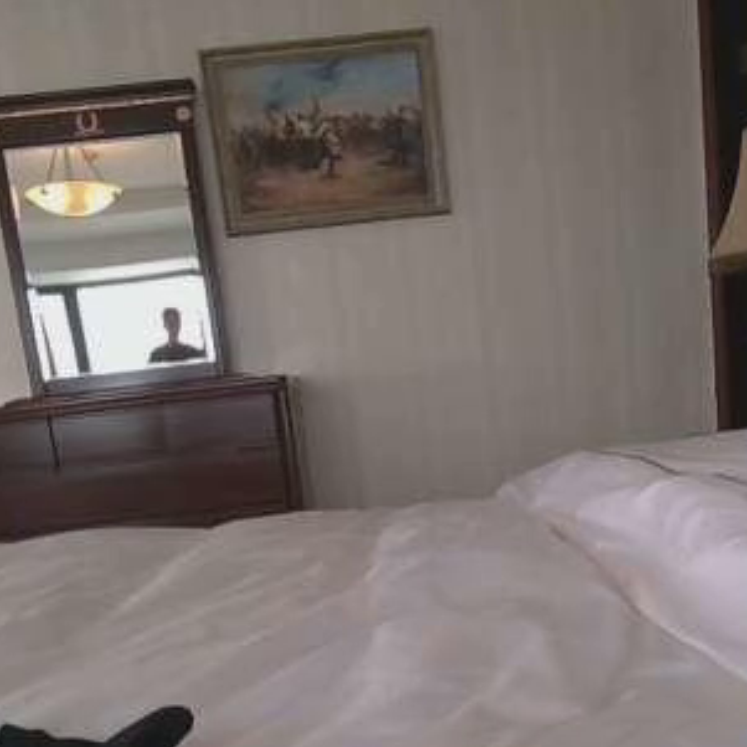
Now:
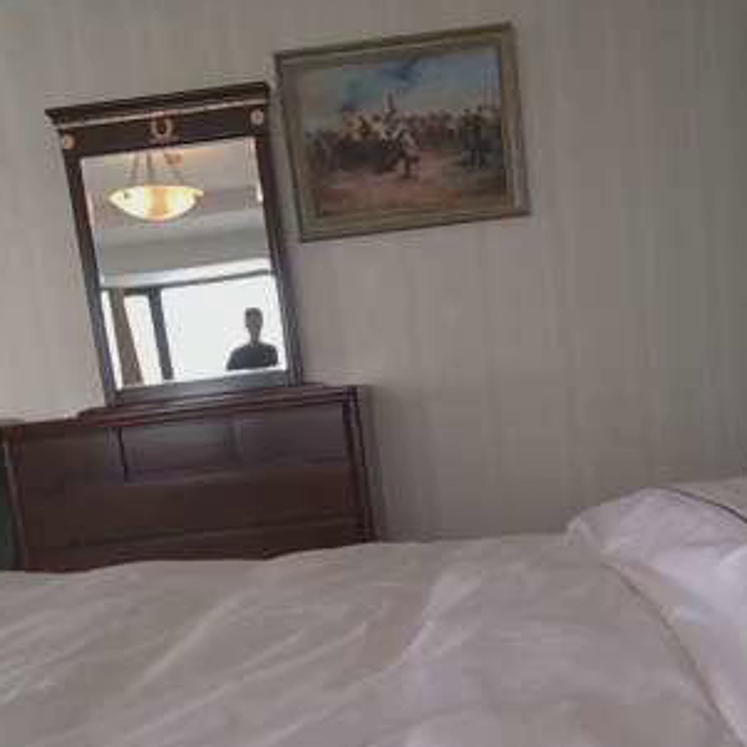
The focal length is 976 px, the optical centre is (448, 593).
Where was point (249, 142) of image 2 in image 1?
[174, 138]
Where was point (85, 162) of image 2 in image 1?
[9, 154]
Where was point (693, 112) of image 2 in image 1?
[604, 118]
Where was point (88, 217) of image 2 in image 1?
[13, 211]
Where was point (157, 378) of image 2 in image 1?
[77, 374]
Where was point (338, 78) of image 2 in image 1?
[262, 77]
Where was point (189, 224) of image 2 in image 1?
[107, 222]
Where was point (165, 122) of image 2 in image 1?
[89, 116]
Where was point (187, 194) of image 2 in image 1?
[106, 192]
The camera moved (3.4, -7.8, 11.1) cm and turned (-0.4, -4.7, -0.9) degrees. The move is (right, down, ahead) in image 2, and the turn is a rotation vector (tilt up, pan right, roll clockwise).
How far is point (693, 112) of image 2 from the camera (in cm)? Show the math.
Match in image 1: (604, 118)
Lens distortion: small
With the camera's turn undone = (604, 118) rotated by (0.4, 4.7, 0.9) degrees = (696, 105)
Shift in y = 105 - 112 = -7 px, too small to triangulate
Depth: about 328.0 cm
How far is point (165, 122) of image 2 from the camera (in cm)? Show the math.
Match in image 1: (89, 116)
Lens distortion: small
With the camera's turn undone = (89, 116) rotated by (0.4, 4.7, 0.9) degrees = (184, 115)
Shift in x = 184 - 165 = 19 px
Pixels from centre = 184 - 448 = -264 px
Depth = (focal length * move right - pixels from centre * move ahead) / shift = (976 * 3.4 - (-264) * 11.1) / 19 = (3318.4 - (-2930.4)) / 19 = 6248.8 / 19 = 328.9 cm
